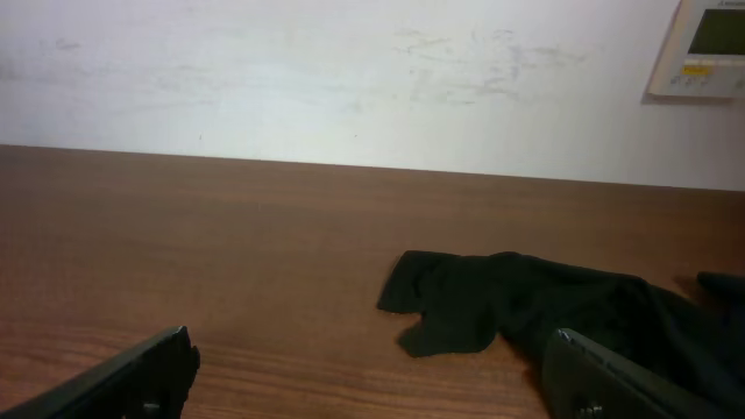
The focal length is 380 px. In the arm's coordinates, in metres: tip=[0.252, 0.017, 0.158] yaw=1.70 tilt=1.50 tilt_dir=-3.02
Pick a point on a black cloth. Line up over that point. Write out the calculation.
Black cloth: at (508, 292)
Going straight down, the gripper lands: below the image
Error right in the image: about 0.130 m
Error up in the image: about 0.199 m
Image right, in the arm's axes = (cos(yaw), sin(yaw)) = (cos(1.70), sin(1.70)) = (-0.129, 0.992)
Image up, in the arm's axes = (-sin(yaw), cos(yaw)) = (-0.992, -0.129)
Move = error right * image right + error up * image up = 0.130 * (-0.129, 0.992) + 0.199 * (-0.992, -0.129) = (-0.214, 0.103) m
New position = tip + move = (0.252, 0.017) + (-0.214, 0.103) = (0.038, 0.120) m
Distance to move = sqrt((-0.214)^2 + 0.103^2) = 0.237 m
Lined up already (within 0.02 m)? 0.237 >= 0.02, so no
